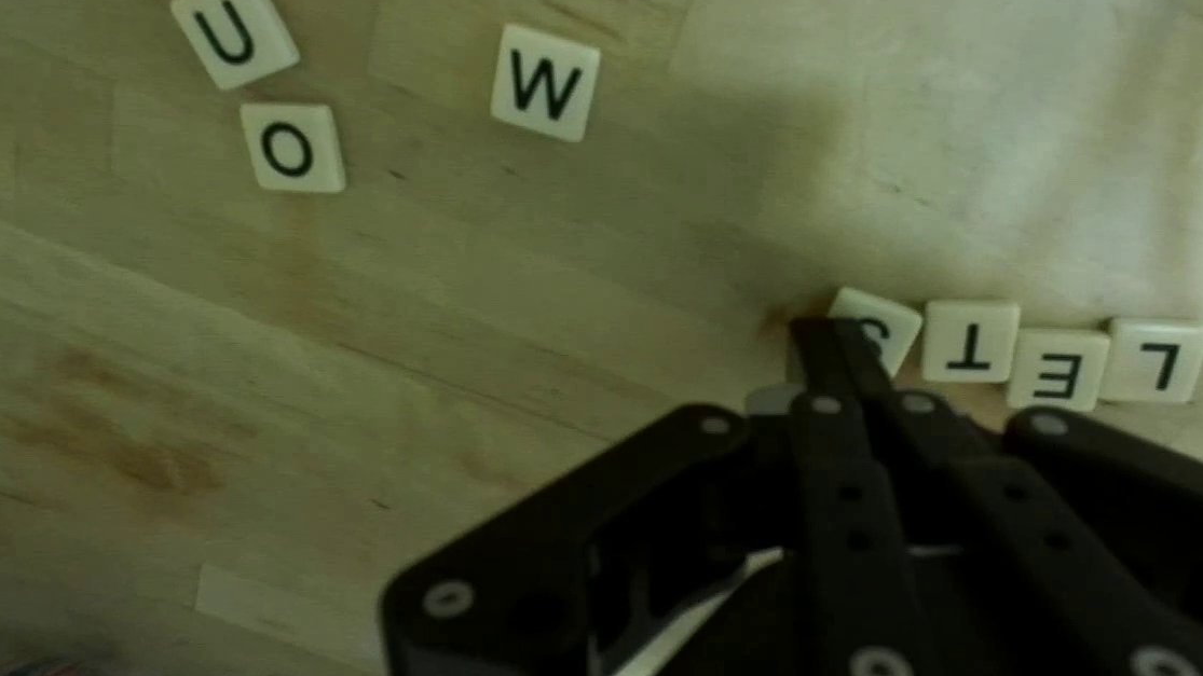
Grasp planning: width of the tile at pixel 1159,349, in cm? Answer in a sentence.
The width of the tile at pixel 1159,349 is 1.9cm.
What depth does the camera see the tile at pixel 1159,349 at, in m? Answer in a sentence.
Relative to the camera, the tile at pixel 1159,349 sits at a depth of 0.166m.
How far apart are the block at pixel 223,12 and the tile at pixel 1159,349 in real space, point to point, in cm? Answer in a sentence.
The tile at pixel 1159,349 lies at a distance from the block at pixel 223,12 of about 20.0cm.
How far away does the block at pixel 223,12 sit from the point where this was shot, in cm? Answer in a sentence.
The distance between the lens and the block at pixel 223,12 is 15.3cm.
